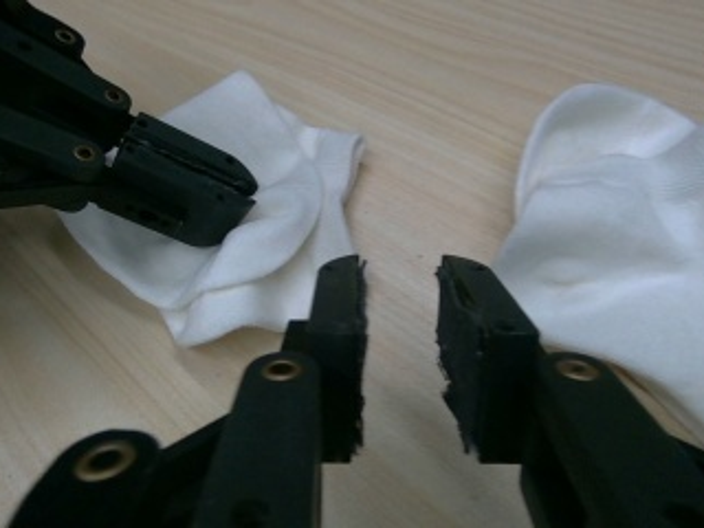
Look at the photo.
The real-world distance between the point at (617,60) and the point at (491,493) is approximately 176mm.
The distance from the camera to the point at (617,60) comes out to 193mm.
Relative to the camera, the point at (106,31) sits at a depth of 249mm.
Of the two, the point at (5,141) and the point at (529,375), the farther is the point at (5,141).
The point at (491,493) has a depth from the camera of 116mm.
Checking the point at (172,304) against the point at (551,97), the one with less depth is the point at (172,304).
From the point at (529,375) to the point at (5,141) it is 121mm.
